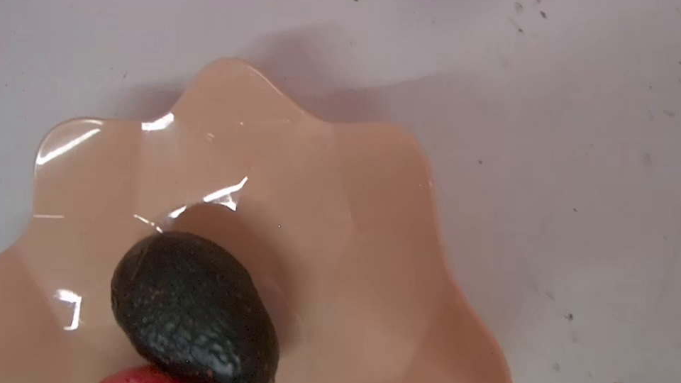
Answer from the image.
> To look directly at the avocado, should a person sharing the camera's viewpoint turn right or left?
Left
> To set a cup down as far from the avocado as possible, which side of the image should it go on, left or right?
Right
